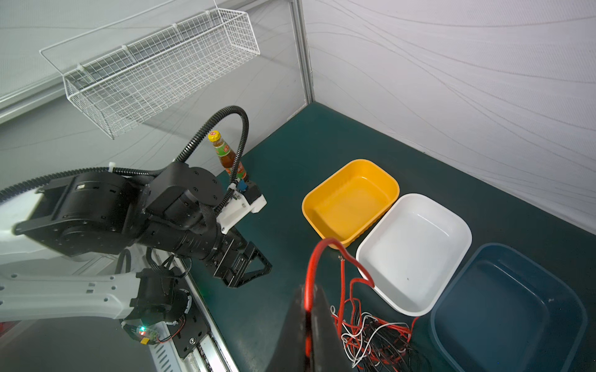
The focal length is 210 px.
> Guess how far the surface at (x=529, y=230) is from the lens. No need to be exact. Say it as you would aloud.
Fifty centimetres
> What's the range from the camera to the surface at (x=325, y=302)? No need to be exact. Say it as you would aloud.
Eight centimetres
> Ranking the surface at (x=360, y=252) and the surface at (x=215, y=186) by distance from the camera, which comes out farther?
The surface at (x=360, y=252)
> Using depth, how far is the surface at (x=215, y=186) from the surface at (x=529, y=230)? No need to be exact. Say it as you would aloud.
Sixty-nine centimetres
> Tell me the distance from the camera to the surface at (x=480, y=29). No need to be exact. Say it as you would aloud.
Forty-two centimetres
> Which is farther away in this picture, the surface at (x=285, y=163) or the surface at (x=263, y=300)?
The surface at (x=285, y=163)
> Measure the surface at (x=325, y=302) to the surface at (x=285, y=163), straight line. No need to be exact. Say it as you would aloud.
Sixty-eight centimetres
